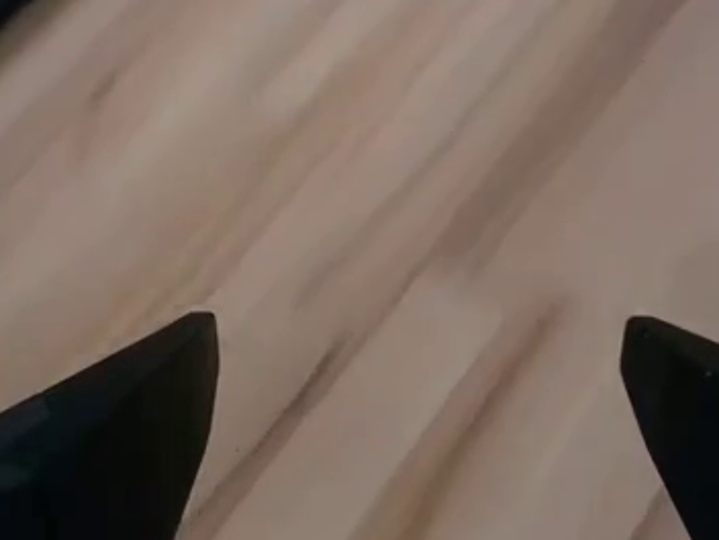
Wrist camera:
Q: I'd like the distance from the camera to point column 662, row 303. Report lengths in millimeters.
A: About 299 millimetres
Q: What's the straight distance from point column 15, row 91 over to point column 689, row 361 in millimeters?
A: About 351 millimetres
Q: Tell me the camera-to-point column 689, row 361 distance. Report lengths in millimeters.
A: About 89 millimetres
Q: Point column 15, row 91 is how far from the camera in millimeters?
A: About 339 millimetres
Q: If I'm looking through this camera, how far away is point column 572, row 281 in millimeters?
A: About 303 millimetres
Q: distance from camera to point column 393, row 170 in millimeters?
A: About 320 millimetres
